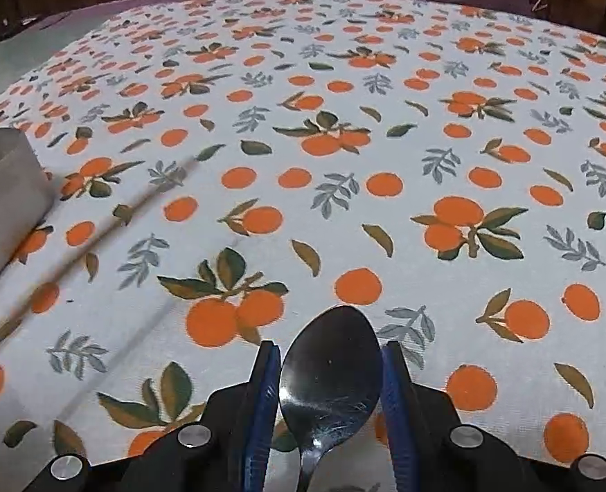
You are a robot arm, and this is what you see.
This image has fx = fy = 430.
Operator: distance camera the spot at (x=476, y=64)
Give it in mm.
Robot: Close to 350 millimeters.
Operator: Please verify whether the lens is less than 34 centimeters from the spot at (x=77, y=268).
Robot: Yes.
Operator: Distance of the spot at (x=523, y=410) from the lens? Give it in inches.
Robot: Roughly 5.6 inches.
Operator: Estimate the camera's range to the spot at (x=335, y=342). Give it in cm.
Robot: Somewhere near 11.4 centimeters.
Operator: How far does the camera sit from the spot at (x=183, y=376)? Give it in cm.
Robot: I'd say 16.8 centimeters.
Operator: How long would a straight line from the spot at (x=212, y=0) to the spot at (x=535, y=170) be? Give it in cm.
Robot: Approximately 57.8 centimeters.
